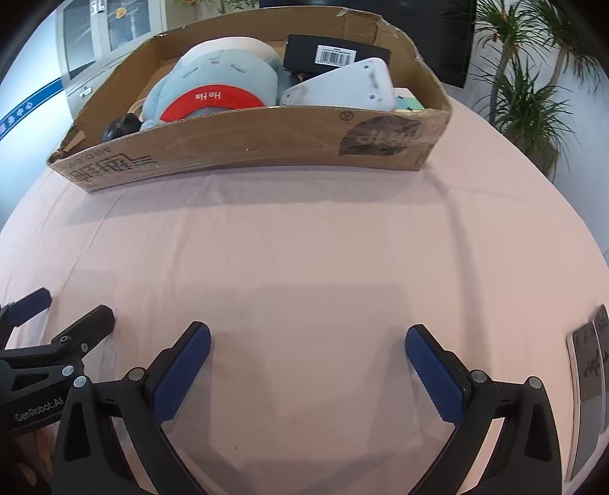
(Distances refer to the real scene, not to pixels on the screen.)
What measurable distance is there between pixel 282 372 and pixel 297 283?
1.95 inches

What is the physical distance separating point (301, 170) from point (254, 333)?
14.3cm

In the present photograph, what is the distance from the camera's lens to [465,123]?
350mm

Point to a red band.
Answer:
(219, 97)

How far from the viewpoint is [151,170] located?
182 mm

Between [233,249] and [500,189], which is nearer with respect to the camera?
[233,249]

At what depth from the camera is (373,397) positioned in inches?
3.68

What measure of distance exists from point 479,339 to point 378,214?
0.111m

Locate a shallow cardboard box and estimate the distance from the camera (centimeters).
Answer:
(243,144), 16.4 centimeters

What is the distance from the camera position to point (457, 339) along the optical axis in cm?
10.7

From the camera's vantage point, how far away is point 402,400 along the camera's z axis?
0.299 feet

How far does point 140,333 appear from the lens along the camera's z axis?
10.8 cm

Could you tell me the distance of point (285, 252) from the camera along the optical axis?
0.143 meters

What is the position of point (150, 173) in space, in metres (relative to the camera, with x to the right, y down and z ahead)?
(-0.153, -0.083, 0.186)

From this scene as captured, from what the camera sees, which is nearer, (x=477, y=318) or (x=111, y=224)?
(x=477, y=318)

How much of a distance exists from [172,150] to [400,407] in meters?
0.234

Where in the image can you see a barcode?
(335,53)

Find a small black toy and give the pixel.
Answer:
[120,127]

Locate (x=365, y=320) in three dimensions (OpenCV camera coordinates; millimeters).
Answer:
(32, 33, 117)

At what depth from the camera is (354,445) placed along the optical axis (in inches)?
3.12

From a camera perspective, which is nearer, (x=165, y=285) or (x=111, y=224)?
(x=165, y=285)
